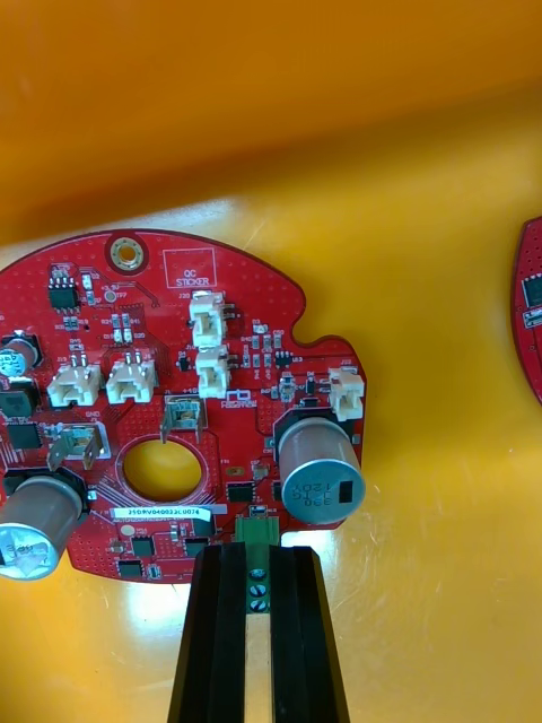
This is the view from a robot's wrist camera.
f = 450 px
The white plug @ (347, 395) — real length? Tell me briefly.
Around 0.01 metres long.
How long would a straight line from the circuit board @ (130, 320) to the white plug @ (347, 395) be? Tell me briefly.
Close to 0.05 metres.
